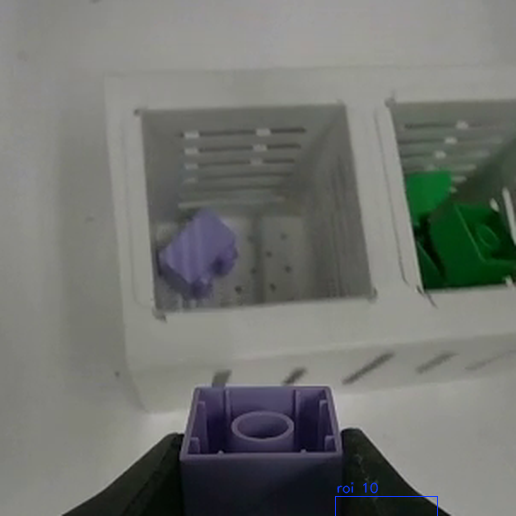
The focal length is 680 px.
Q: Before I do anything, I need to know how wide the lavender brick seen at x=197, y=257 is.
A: 4.0 cm
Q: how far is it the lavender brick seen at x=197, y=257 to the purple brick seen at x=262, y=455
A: Roughly 18.7 cm.
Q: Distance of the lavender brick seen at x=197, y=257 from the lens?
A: Estimated at 30.3 cm.
